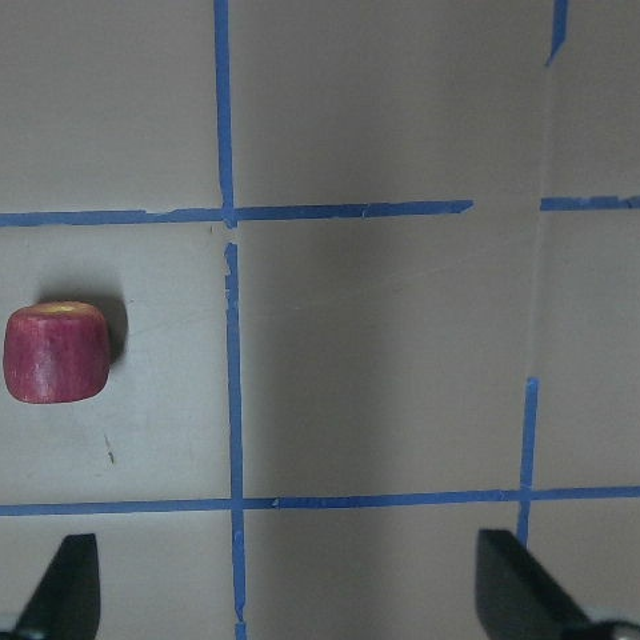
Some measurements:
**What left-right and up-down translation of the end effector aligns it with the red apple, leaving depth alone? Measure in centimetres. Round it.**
left 14, up 2

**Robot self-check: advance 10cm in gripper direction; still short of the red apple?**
Yes

